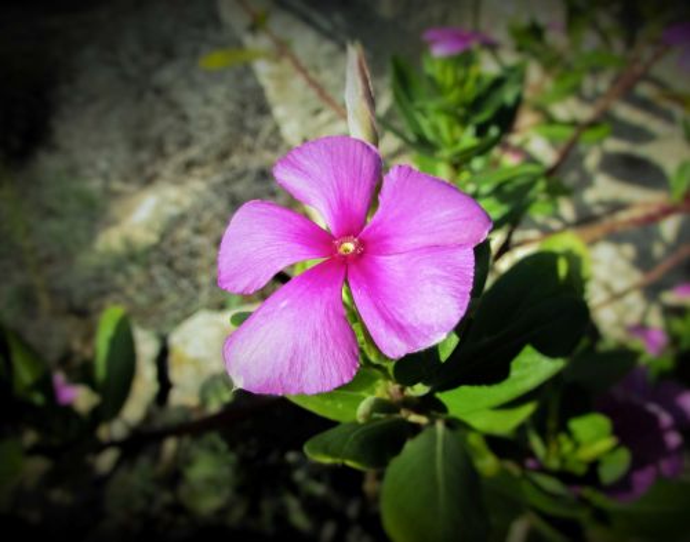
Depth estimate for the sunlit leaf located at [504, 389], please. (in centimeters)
11.7

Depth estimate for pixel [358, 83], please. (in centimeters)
9.6

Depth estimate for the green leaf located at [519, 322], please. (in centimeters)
12.0

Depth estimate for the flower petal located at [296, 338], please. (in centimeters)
9.3

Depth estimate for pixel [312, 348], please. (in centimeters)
9.2

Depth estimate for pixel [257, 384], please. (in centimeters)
9.0

